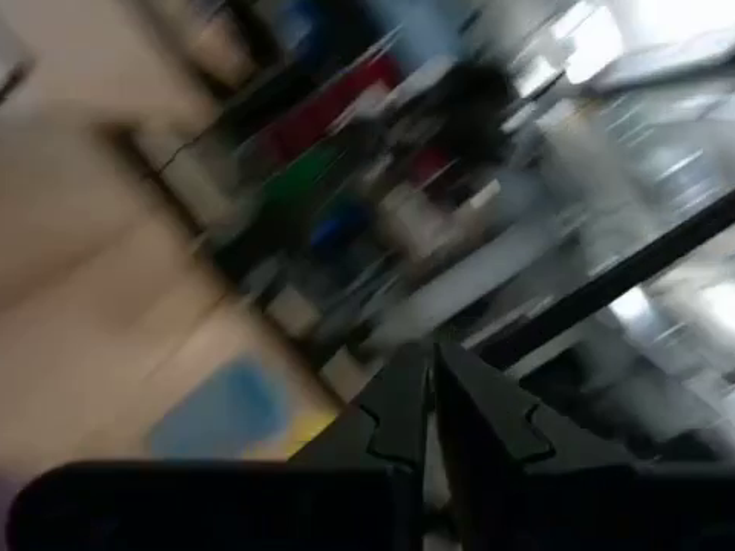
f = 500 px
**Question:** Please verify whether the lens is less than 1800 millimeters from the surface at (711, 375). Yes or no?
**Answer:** no

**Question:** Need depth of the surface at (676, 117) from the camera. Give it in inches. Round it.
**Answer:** about 128 inches

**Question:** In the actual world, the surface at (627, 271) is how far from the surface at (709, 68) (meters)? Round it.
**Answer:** about 2.99 meters

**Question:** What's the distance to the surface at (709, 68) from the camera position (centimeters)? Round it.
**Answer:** about 288 centimeters

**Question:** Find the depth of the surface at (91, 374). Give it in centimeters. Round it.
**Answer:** about 39 centimeters

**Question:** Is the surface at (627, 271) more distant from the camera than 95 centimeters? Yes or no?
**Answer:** no

